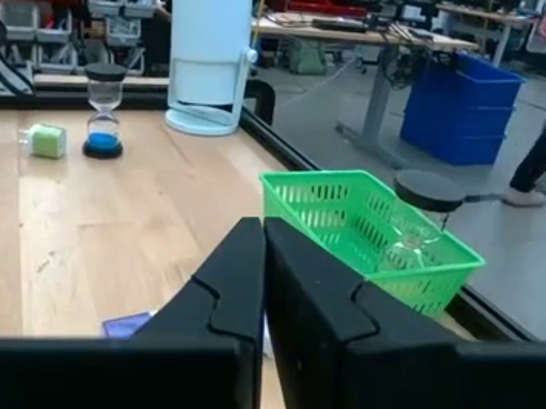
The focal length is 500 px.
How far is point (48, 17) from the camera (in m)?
2.187
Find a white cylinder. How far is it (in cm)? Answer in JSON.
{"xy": [211, 8], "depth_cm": 61.5}
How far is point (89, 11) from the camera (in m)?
2.153
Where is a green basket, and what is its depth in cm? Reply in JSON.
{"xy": [337, 203], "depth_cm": 46.1}
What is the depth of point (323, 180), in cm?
45.1
